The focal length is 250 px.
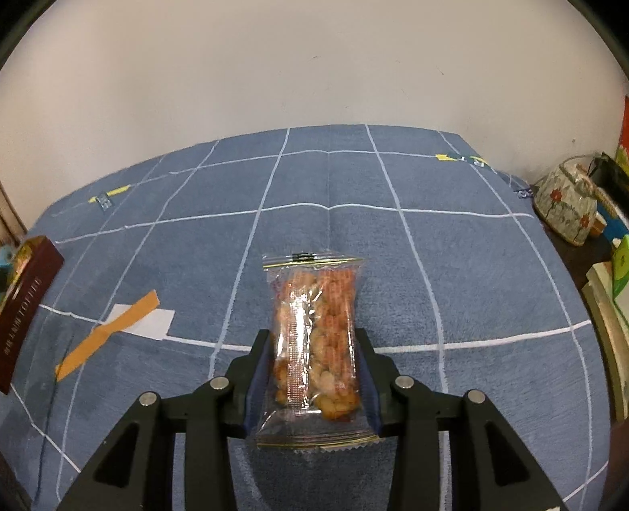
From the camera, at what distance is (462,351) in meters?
0.111

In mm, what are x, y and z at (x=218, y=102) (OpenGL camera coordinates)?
(-162, 264, -341)

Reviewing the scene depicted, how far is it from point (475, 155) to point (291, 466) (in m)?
0.400

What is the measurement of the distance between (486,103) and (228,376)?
50.4 cm

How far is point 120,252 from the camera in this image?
201 millimetres

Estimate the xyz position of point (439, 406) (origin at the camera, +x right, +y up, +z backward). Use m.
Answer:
(0.041, -0.048, -0.062)

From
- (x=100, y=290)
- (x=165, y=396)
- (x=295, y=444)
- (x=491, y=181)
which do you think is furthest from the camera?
(x=491, y=181)

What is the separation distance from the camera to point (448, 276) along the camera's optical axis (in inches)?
5.82

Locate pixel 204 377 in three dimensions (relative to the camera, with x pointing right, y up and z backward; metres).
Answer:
(-0.061, -0.066, -0.114)

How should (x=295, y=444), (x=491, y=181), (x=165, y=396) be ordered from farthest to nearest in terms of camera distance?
(x=491, y=181), (x=165, y=396), (x=295, y=444)

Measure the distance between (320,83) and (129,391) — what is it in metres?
0.433

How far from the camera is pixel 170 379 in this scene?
4.41 inches

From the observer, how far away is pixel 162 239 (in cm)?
20.5

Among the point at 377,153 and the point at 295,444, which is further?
the point at 377,153

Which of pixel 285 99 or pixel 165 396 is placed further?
pixel 285 99

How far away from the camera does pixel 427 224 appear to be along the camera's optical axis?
0.185 meters

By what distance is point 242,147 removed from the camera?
34.0 centimetres

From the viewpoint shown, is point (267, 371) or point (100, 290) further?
point (100, 290)

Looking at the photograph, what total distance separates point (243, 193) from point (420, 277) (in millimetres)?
186

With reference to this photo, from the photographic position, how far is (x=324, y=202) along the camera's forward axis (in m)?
0.214

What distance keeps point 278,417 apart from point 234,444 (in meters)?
0.034

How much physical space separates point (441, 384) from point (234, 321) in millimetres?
122

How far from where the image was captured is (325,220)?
197 millimetres
